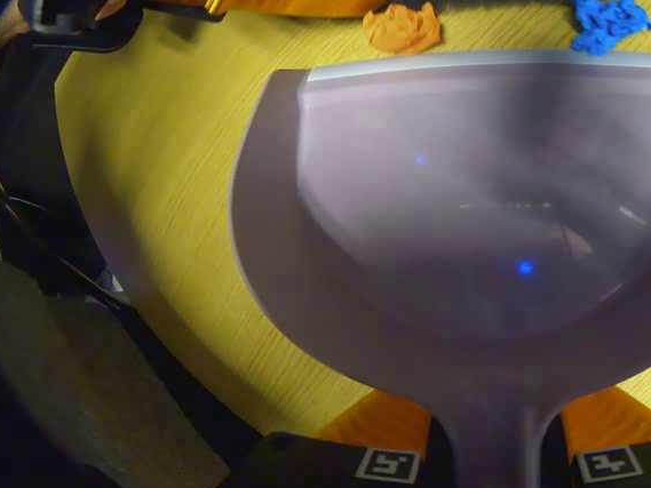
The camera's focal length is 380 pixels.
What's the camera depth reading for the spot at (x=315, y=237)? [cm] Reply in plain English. The spot at (x=315, y=237) appears at a camera distance of 17.1 cm.
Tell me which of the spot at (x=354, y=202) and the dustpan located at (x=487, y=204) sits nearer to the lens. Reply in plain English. From the camera's viewpoint, the closer of the spot at (x=354, y=202) and the dustpan located at (x=487, y=204) is the dustpan located at (x=487, y=204).
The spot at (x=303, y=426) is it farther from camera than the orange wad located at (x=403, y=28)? Yes
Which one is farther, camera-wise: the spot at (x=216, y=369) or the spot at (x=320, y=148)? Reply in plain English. Of the spot at (x=216, y=369) and the spot at (x=320, y=148), the one with the larger depth is the spot at (x=216, y=369).
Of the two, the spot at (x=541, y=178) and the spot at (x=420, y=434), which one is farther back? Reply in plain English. For the spot at (x=541, y=178) versus the spot at (x=420, y=434), the deeper object is the spot at (x=541, y=178).
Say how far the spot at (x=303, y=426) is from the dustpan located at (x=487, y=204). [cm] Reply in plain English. Straight-line distance, the spot at (x=303, y=426) to the dustpan located at (x=487, y=204): 21.5 cm.
